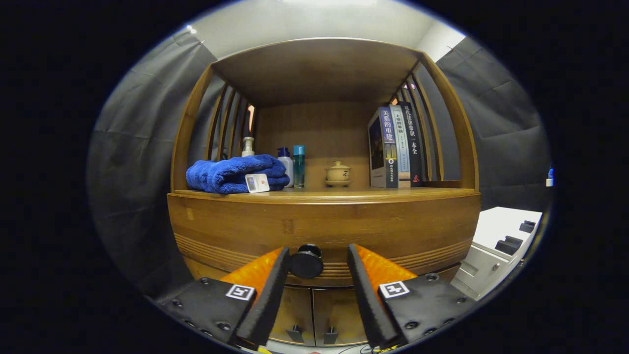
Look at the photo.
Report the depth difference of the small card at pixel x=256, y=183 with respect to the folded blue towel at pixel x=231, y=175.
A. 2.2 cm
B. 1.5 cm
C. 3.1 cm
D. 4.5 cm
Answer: D
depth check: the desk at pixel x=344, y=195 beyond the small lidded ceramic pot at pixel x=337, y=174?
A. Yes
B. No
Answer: B
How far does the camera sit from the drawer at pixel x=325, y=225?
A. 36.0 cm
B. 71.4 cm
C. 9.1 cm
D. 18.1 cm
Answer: D
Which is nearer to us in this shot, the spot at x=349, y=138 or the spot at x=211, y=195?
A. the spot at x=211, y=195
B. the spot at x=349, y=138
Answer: A
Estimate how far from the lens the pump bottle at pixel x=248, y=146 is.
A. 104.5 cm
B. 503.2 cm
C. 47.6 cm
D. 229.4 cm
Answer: C
